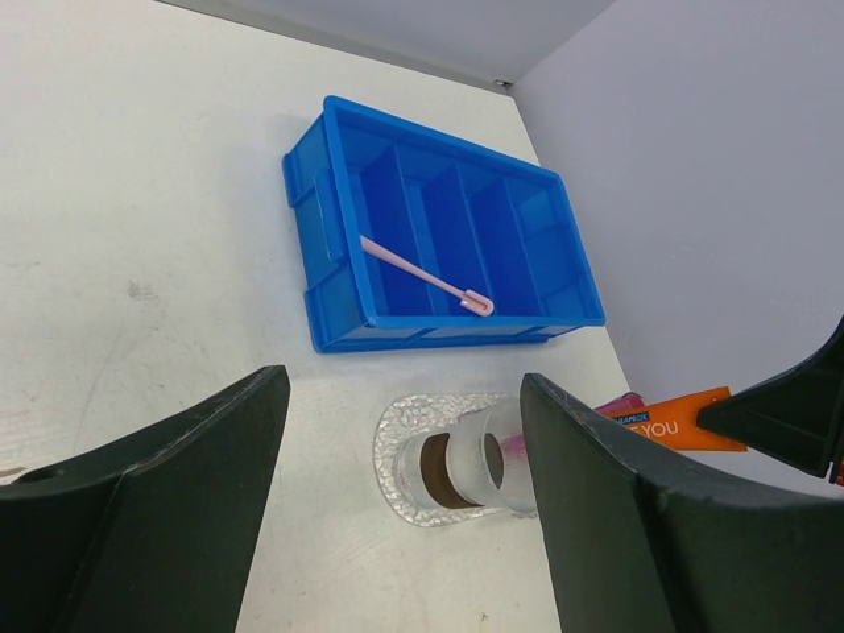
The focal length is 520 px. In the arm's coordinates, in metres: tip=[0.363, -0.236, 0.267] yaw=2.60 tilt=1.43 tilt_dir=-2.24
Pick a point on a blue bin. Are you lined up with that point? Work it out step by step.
Blue bin: pixel (344, 303)
Going straight down, the gripper lands at: (148, 494)
Gap right in the image ≈ 0.091 m
Gap up in the image ≈ 0.144 m
Image right, in the arm's axes = (cos(yaw), sin(yaw)) = (cos(2.60), sin(2.60)) = (-0.857, 0.516)
Image up, in the arm's axes = (-sin(yaw), cos(yaw)) = (-0.516, -0.857)
Move = gap right × image right + gap up × image up = 0.091 × (-0.857, 0.516) + 0.144 × (-0.516, -0.857) = (-0.152, -0.076) m
New position = tip + move = (0.363, -0.236) + (-0.152, -0.076) = (0.211, -0.312) m
Length of the move = √((-0.152)² + (-0.076)²) = 0.170 m
Lined up (within 0.02 m)? 0.170 ≥ 0.02, so no
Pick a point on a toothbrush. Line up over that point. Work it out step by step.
Toothbrush: pixel (423, 273)
Going straight down, the gripper lands at: (148, 494)
Gap right in the image ≈ 0.159 m
Gap up in the image ≈ 0.196 m
Image right, in the arm's axes = (cos(yaw), sin(yaw)) = (cos(2.60), sin(2.60)) = (-0.857, 0.516)
Image up, in the arm's axes = (-sin(yaw), cos(yaw)) = (-0.516, -0.857)
Move = gap right × image right + gap up × image up = 0.159 × (-0.857, 0.516) + 0.196 × (-0.516, -0.857) = (-0.237, -0.086) m
New position = tip + move = (0.363, -0.236) + (-0.237, -0.086) = (0.126, -0.322) m
Length of the move = √((-0.237)² + (-0.086)²) = 0.252 m
Lined up to begin with (within 0.02 m)? 0.252 ≥ 0.02, so no
